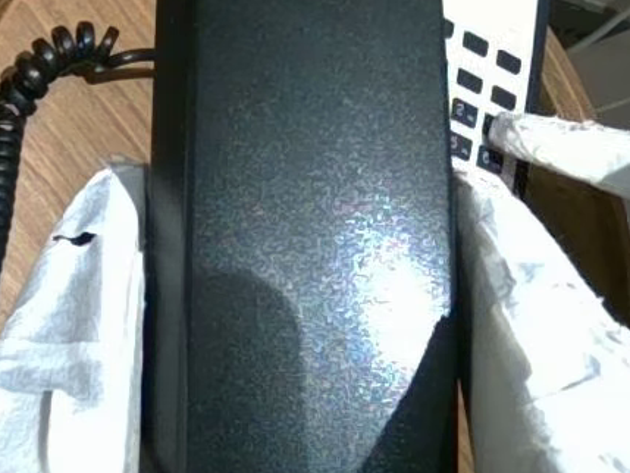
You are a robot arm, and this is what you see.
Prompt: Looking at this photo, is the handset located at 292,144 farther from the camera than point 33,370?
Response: yes

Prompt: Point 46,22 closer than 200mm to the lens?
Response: no

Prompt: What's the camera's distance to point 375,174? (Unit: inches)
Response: roughly 4.1in

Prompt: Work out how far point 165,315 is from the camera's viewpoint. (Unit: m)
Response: roughly 0.096m

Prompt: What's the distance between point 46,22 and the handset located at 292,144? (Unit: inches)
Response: roughly 11.1in

